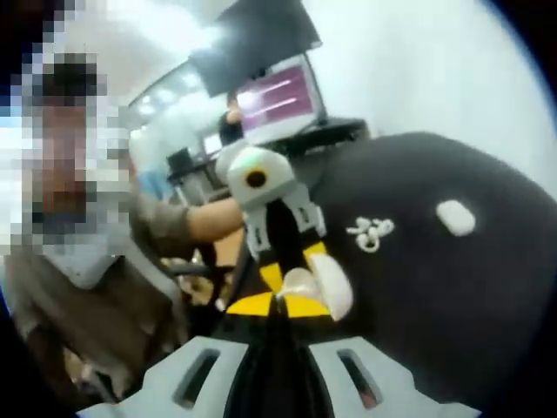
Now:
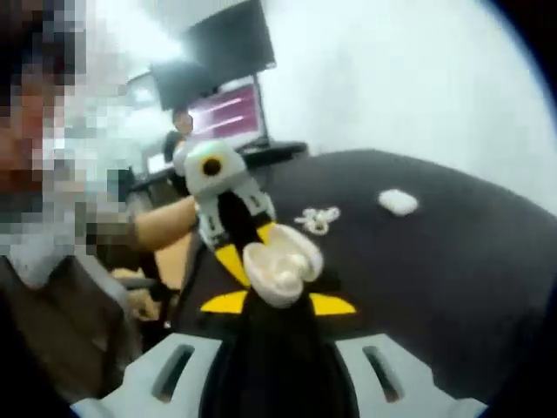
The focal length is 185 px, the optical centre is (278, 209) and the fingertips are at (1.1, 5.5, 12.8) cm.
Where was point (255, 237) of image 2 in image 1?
[300, 259]
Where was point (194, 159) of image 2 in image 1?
[237, 172]
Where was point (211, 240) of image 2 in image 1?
[257, 255]
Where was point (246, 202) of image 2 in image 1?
[295, 214]
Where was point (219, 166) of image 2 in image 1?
[264, 178]
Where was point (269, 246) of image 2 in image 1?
[311, 276]
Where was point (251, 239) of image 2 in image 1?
[295, 262]
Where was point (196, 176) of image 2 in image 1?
[240, 188]
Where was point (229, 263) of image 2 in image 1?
[271, 280]
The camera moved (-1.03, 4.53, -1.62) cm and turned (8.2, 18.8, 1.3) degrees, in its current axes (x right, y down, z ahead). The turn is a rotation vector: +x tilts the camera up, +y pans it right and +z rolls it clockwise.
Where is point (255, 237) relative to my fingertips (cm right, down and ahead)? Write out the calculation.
In image 1: (300, 259)
Lens distortion: small
Without the rotation = (300, 259) rotated by (-8.2, -18.8, -1.3) degrees = (240, 290)
Shift in y = 290 - 237 = 53 px
Pixels from centre = 290 - 209 = 81 px
Depth = (focal length * move down - pixels from centre * move ahead) / shift = (185 * 4.53 - 81 * (-1.62)) / 53 = (838.05 - (-131.22)) / 53 = 969.27 / 53 = 18.3 cm
Right of the camera = (x - centre x) * depth / focal length = (255 - 278) * 18.3 / 185 = -2.3 cm
Down from the camera = (y - centre y) * depth / focal length = (237 - 209) * 18.3 / 185 = 2.8 cm
Offset = (right, down, depth) - fingertips = (-2.3, 2.8, 18.3) - (1.1, 5.5, 12.8) = (-3.4, -2.7, 5.5) cm
Between the fingers? no
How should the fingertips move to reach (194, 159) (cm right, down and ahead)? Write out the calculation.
In image 1: (237, 172)
Lens distortion: too large to triangulate
Depth: about 18.8 cm
Right of the camera: about -9.5 cm
Down from the camera: about -5.7 cm
Offset = (right, down, depth) - fingertips = (-9.5, -5.7, 18.8) - (1.1, 5.5, 12.8) = (-10.6, -11.2, 6.0) cm
Between the fingers? no
